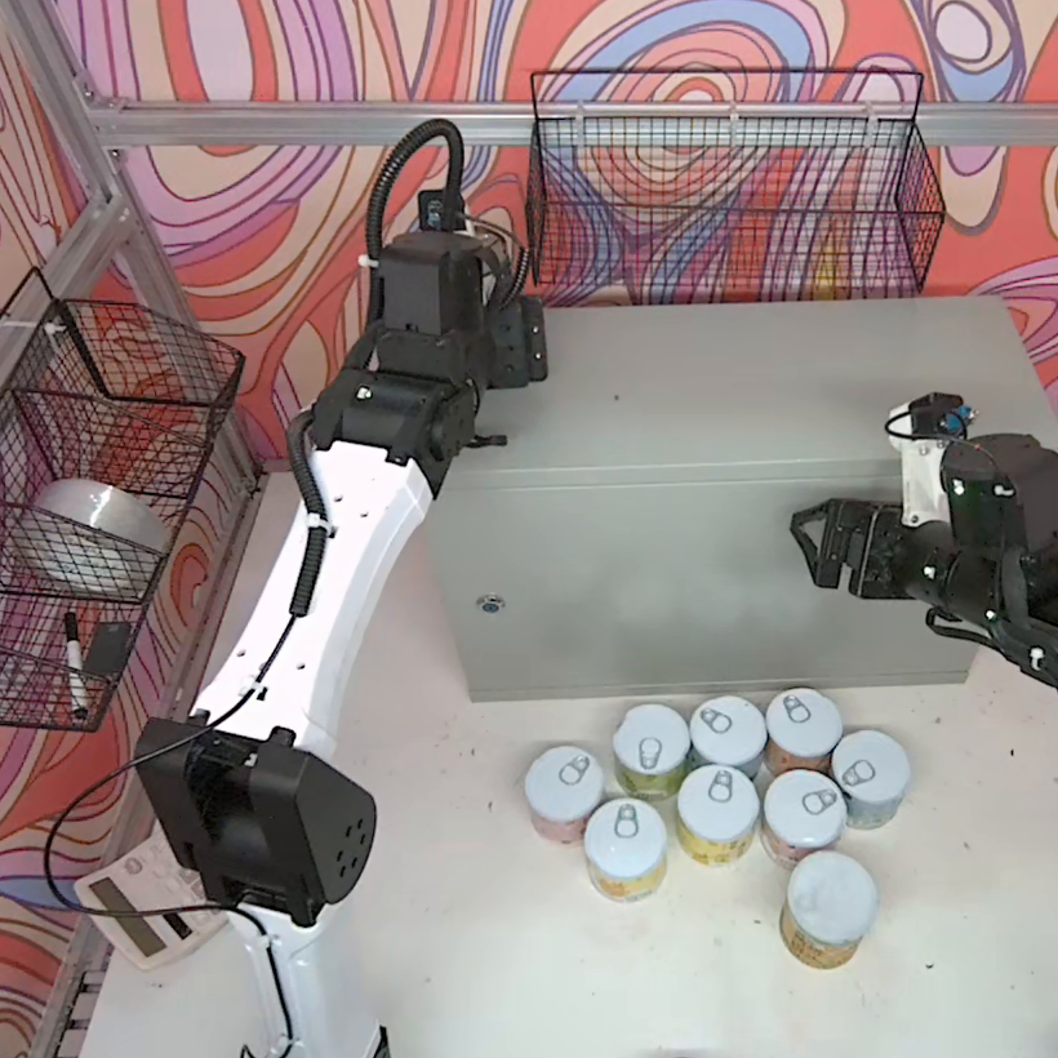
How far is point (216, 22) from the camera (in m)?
0.861
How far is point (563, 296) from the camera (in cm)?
109.7
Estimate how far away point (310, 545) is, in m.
0.524
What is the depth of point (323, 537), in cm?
52.7
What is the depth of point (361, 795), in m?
0.536
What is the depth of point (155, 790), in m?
0.483
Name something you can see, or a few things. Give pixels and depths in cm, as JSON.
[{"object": "yellow can pull tab", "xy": [625, 844], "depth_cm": 85.4}, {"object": "yellow can", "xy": [718, 805], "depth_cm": 87.4}, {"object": "teal can pull tab", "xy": [727, 728], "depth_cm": 92.5}, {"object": "pink can", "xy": [560, 783], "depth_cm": 89.1}, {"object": "orange pink can pull tab", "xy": [798, 721], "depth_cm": 93.0}, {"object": "green can pull tab", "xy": [650, 743], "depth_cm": 91.2}]
